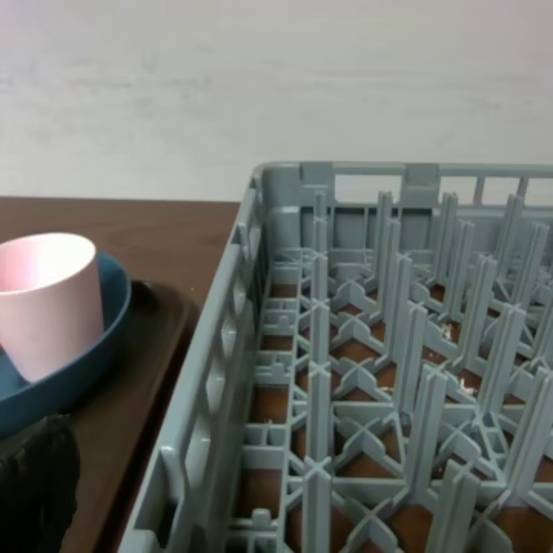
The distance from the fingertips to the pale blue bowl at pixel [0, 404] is 24 centimeters.
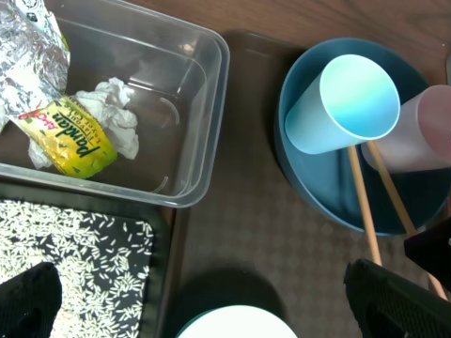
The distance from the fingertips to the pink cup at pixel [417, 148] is 26 centimeters.
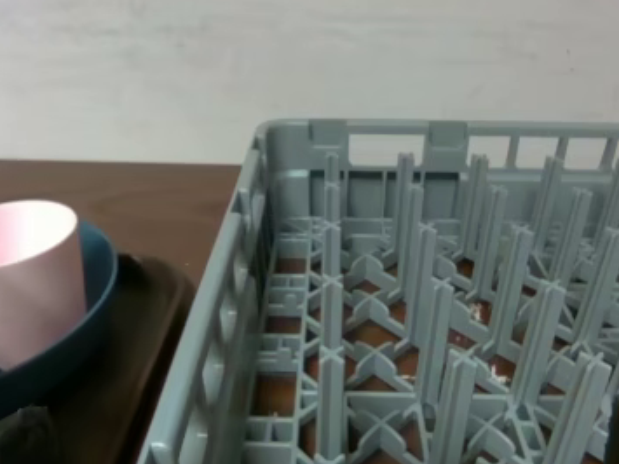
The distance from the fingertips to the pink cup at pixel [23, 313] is 26 centimeters.
